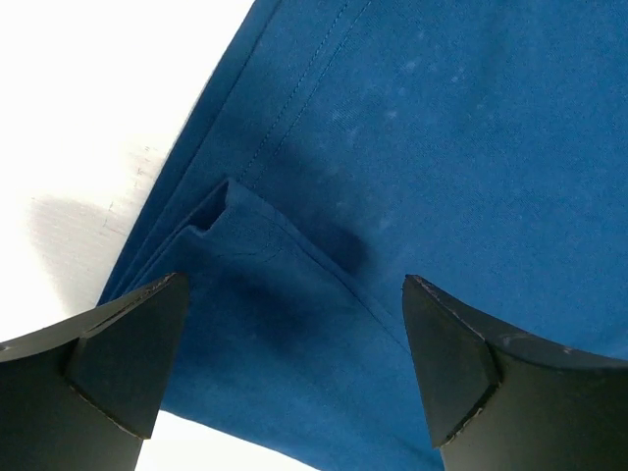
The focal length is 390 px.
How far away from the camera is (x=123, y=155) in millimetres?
138

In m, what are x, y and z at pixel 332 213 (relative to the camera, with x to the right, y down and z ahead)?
(0.011, -0.011, 0.163)

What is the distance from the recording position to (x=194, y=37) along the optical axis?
12.8 centimetres

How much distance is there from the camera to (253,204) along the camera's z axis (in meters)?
0.15

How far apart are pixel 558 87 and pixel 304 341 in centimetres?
15.9

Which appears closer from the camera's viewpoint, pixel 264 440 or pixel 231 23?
pixel 231 23

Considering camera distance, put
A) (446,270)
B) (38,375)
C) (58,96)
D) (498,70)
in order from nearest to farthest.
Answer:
(38,375), (58,96), (498,70), (446,270)

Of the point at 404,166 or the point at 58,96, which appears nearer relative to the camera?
the point at 58,96

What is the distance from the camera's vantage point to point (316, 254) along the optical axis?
6.55 inches

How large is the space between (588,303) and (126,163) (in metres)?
0.25

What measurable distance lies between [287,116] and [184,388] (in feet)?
0.42

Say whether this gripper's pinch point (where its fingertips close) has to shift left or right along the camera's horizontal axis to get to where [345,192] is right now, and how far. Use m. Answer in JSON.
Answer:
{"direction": "right", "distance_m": 0.022}

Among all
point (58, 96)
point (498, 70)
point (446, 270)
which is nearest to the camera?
point (58, 96)

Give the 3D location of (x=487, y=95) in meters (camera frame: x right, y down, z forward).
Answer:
(0.074, -0.059, 0.157)

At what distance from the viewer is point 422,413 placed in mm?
227

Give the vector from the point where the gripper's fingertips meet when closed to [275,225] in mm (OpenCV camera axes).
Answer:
(-7, -22, 4)

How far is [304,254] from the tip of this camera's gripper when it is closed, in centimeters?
1.8

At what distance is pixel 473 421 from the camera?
85 mm

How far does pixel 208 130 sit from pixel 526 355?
0.12 meters

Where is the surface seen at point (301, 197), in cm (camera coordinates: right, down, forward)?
(-0.2, -1.7, 15.8)

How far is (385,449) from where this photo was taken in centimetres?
22.6

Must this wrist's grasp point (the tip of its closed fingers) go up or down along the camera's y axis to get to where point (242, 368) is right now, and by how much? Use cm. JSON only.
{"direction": "down", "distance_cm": 4.4}

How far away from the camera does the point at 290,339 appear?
0.604 feet

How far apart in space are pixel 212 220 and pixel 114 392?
0.07 metres

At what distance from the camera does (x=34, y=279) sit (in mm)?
150

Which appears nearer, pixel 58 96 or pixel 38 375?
pixel 38 375

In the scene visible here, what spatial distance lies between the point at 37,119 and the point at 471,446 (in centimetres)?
16.0
